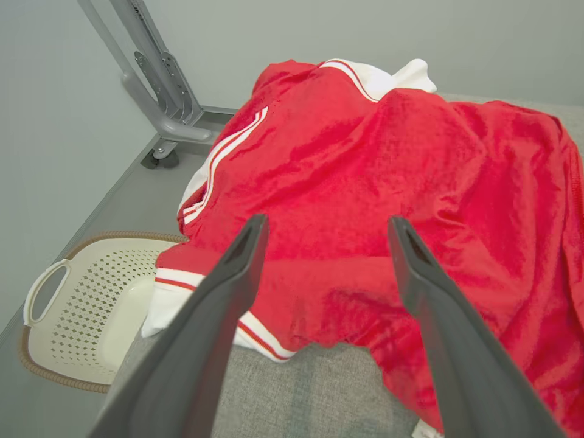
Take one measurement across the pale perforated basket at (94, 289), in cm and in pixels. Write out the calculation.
Physical size ≈ 23.8 cm
Edges: (48, 378), (124, 232)
Apparent size = √((124 − 48)² + (378 − 232)²) = 165 px
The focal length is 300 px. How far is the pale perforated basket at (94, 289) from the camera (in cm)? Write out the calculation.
Distance = focal length × physical size ÷ apparent size = 300 × 23.8 ÷ 165 = 43.3 cm
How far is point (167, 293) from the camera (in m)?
0.215
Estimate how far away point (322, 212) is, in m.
0.244
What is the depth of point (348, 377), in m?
0.179
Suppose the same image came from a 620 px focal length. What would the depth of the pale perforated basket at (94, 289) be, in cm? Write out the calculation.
Distance = focal length × physical size ÷ apparent size = 620 × 23.8 ÷ 165 = 89.4 cm
